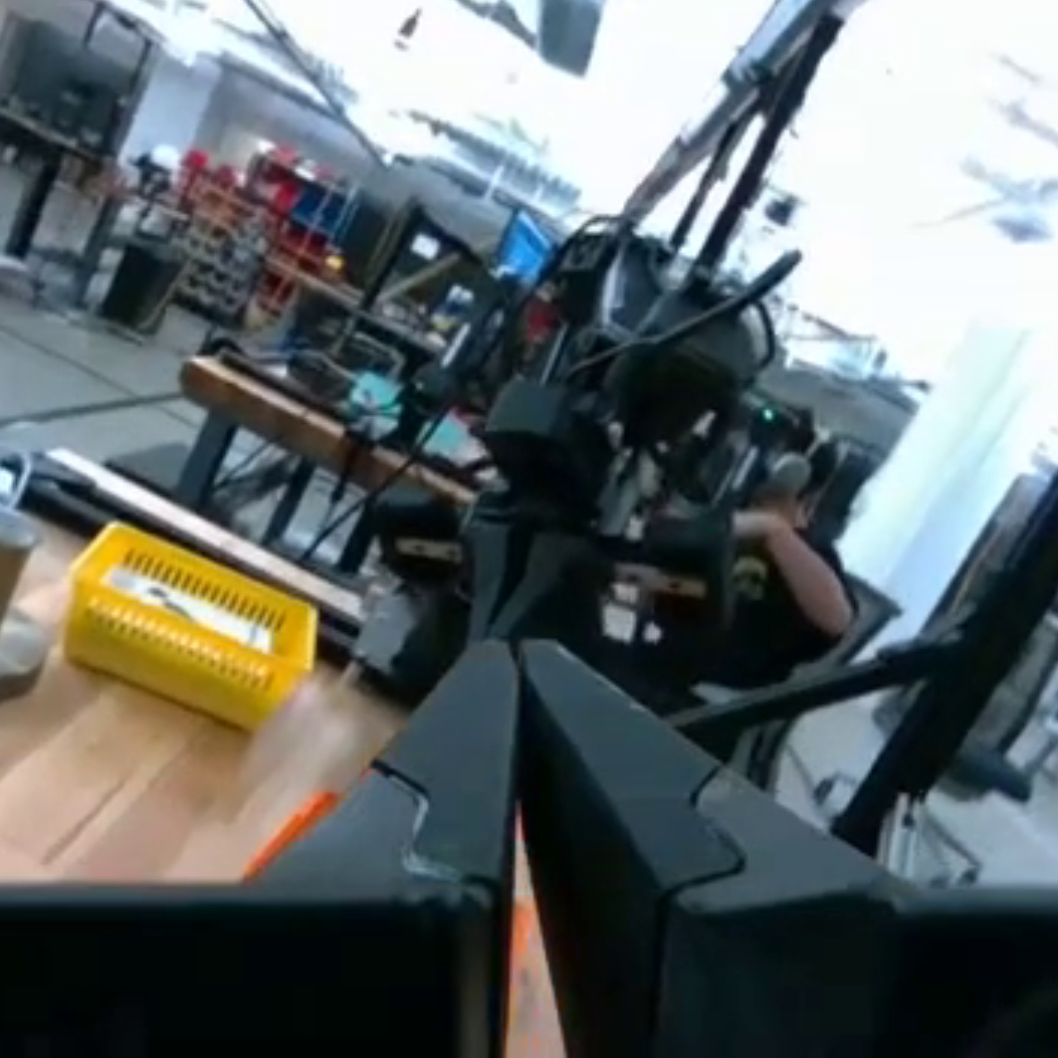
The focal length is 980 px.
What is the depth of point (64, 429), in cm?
411.6
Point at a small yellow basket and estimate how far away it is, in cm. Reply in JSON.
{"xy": [179, 625], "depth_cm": 58.7}
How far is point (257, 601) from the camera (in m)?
0.690
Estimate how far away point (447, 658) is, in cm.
77.5
